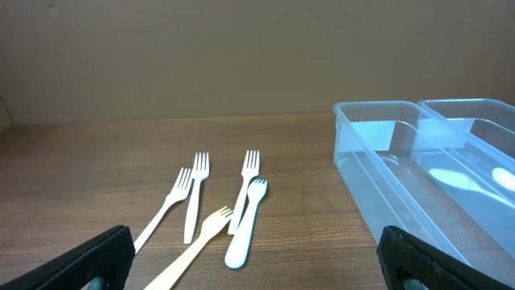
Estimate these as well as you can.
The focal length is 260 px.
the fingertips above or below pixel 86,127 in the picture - below
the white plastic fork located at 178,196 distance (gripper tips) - 30.6 centimetres
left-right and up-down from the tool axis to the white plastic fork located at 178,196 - left 11.5 centimetres; down 15.8 centimetres
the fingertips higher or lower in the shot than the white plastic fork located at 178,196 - lower
